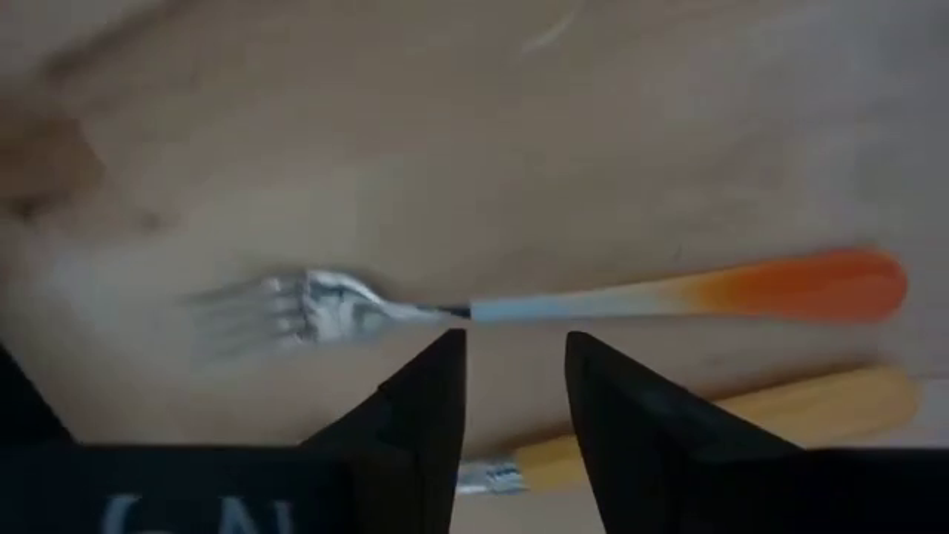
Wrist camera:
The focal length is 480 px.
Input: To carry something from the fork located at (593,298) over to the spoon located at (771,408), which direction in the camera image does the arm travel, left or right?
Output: right
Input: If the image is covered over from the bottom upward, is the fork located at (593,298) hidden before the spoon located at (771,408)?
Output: no
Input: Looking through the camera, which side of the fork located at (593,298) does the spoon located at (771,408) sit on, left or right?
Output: right
